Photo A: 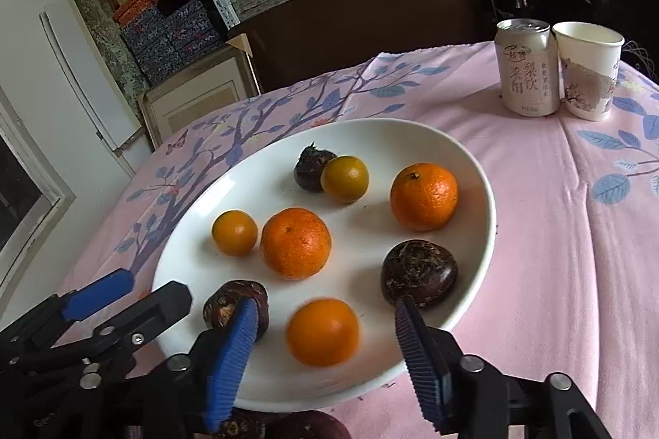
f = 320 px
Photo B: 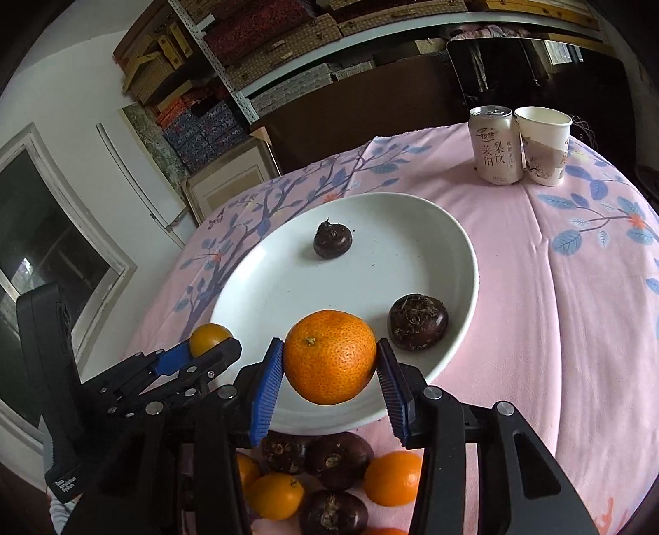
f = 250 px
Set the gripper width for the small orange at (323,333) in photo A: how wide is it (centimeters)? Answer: 3.8 centimetres
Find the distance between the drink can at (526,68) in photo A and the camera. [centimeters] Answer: 21.8 centimetres
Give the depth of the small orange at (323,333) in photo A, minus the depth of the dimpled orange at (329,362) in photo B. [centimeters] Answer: 4.8 centimetres
